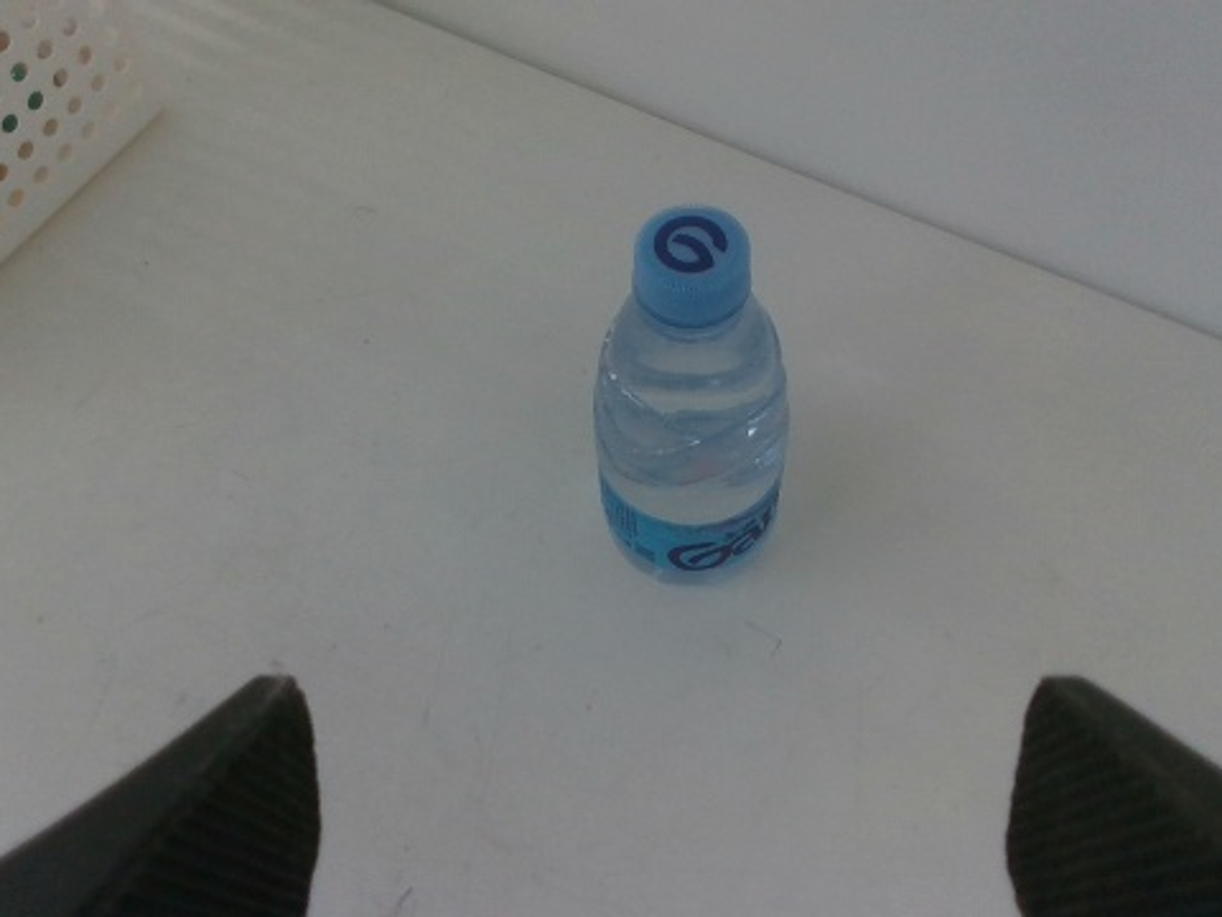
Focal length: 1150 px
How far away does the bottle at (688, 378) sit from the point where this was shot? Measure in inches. 13
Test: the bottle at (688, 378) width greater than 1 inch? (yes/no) yes
